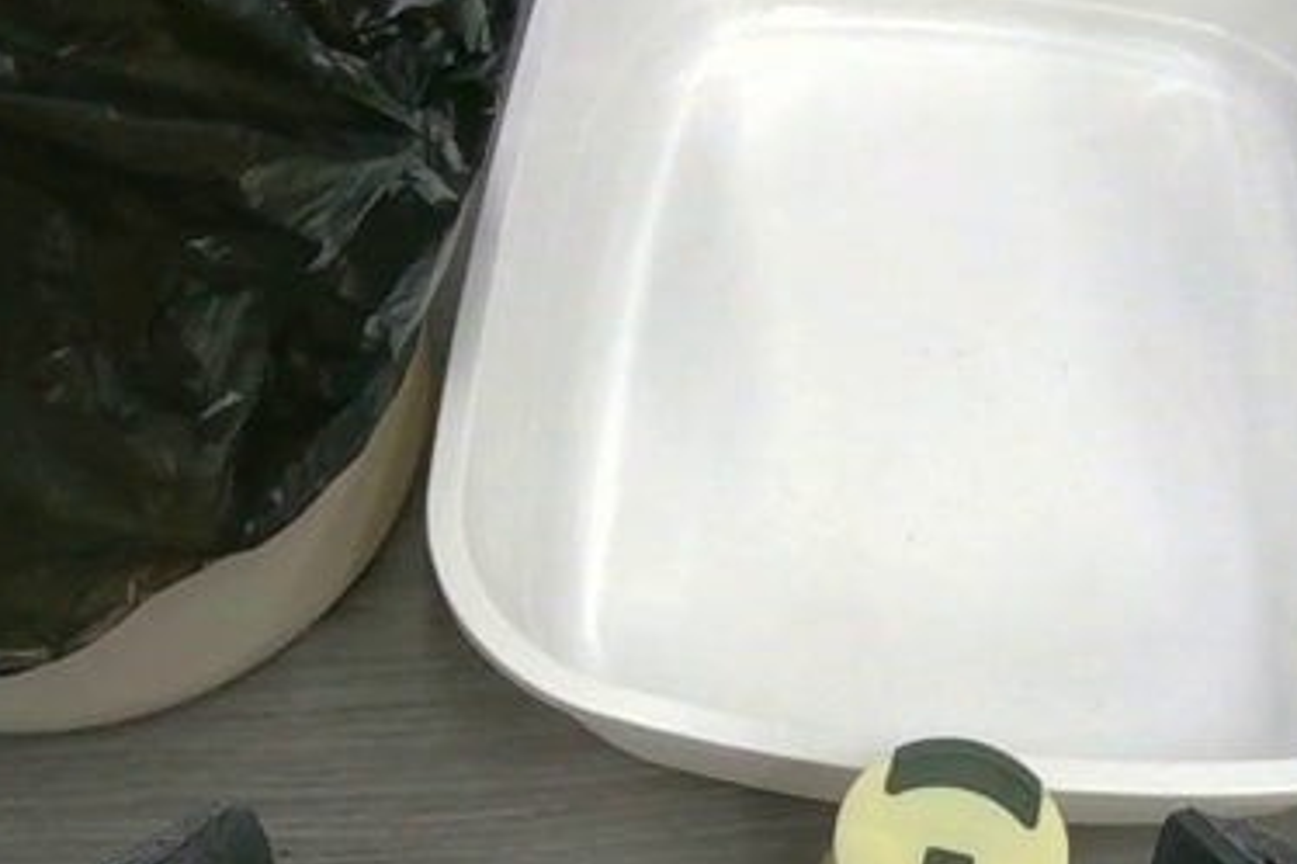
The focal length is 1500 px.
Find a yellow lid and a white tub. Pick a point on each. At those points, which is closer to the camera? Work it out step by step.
Yellow lid: pixel (951, 834), depth: about 29.5 cm
White tub: pixel (983, 428), depth: about 47.1 cm
Depths: 29.5 < 47.1
Closer to the camera: yellow lid
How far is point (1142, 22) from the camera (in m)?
0.543
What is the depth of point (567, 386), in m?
0.454
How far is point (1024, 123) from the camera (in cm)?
53.4
